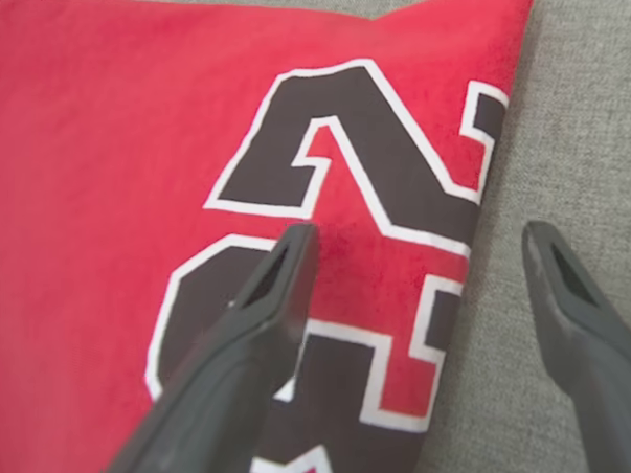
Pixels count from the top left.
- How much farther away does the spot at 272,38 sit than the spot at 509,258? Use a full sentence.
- How much farther the spot at 272,38 is than the spot at 509,258 from the camera: 7.0 cm.
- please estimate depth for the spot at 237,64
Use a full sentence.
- In this image, the depth of the spot at 237,64 is roughly 18.8 cm.
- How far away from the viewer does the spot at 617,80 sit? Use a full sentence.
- Along the camera's viewing axis, the spot at 617,80 is 11.0 cm out.
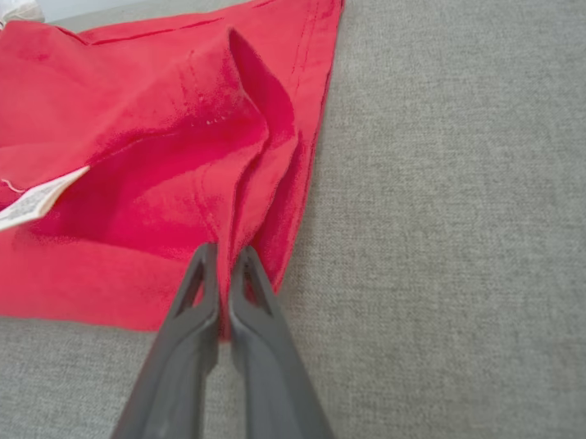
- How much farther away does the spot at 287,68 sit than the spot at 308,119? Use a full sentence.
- How much farther the spot at 287,68 is than the spot at 308,119 from the camera: 2.6 cm.
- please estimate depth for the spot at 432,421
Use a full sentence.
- In this image, the depth of the spot at 432,421 is roughly 10.3 cm.
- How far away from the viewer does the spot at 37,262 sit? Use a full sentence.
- Along the camera's viewing axis, the spot at 37,262 is 13.4 cm out.
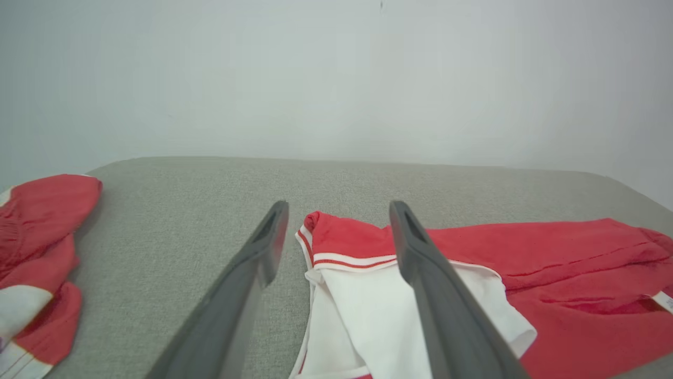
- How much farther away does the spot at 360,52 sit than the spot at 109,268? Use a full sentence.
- How much farther the spot at 360,52 is than the spot at 109,268 from the camera: 26.4 cm.
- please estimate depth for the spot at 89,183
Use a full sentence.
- In this image, the depth of the spot at 89,183 is roughly 25.6 cm.
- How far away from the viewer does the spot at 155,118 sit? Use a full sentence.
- Along the camera's viewing axis, the spot at 155,118 is 46.7 cm out.
